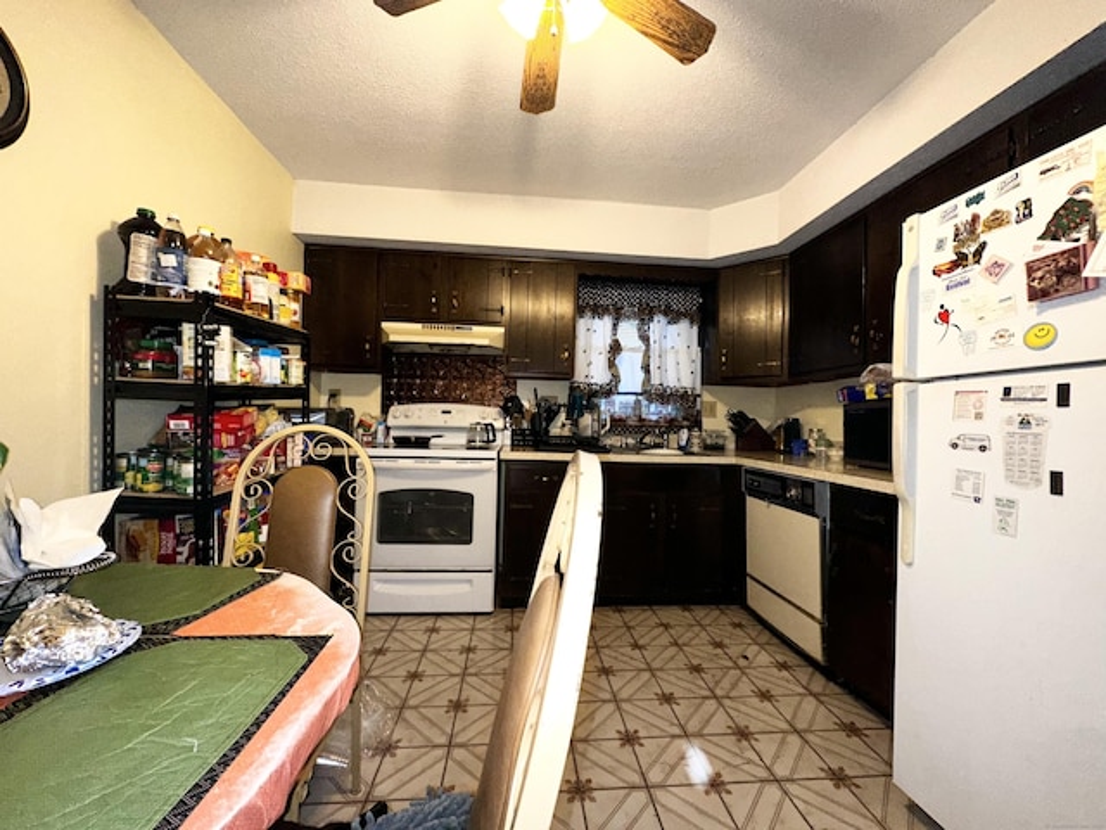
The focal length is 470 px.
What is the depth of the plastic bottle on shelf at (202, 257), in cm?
147.9
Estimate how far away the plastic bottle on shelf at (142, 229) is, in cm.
140.0
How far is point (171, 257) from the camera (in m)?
1.437
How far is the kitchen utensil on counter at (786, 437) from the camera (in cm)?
308.2
